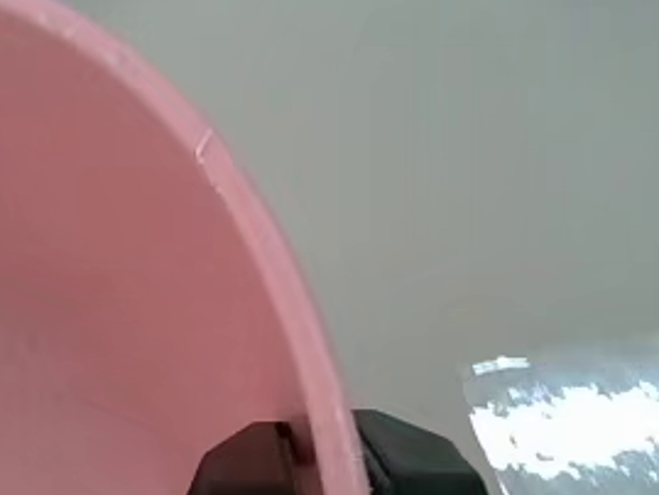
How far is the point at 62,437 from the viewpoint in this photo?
0.12 m

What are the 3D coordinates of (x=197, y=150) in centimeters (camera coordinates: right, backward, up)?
(-1.1, -7.9, 0.8)

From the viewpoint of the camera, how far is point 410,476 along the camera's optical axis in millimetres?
72

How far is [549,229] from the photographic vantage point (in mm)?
155

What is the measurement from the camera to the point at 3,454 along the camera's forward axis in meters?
0.12

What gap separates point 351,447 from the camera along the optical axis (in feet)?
0.24

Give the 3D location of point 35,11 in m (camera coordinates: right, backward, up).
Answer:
(-0.026, -0.085, 0.021)

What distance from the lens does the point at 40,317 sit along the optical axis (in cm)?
11.9

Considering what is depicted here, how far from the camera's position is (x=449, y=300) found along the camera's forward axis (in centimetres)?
14.8

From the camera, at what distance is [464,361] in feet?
0.47

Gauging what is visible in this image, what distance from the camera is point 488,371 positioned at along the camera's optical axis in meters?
0.14
